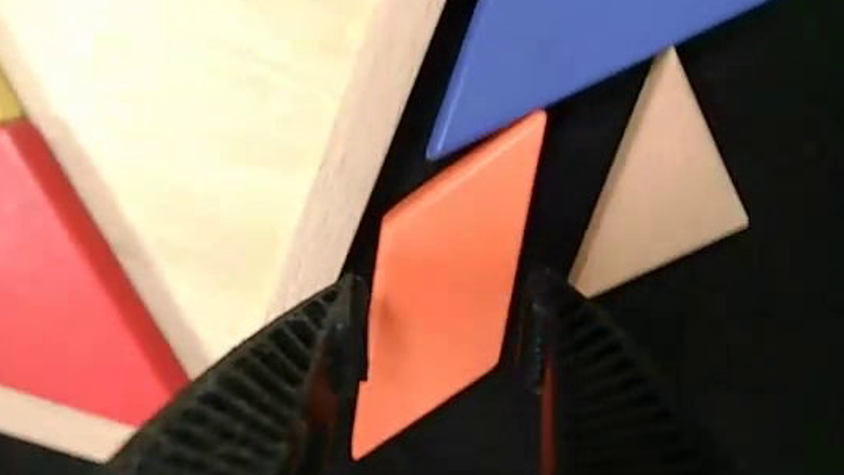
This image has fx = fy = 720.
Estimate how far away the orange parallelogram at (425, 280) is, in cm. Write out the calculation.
Actual span ≈ 2.6 cm
Edges: (373, 271), (510, 297)
Span in the image = sqrt((510 - 373)^2 + (297 - 271)^2) = 139 px
Distance = focal length * actual span / span in the image = 720 * 2.6 / 139 = 13.5 cm
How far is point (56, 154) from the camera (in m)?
0.130
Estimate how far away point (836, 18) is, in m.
0.130
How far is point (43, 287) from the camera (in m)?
0.130
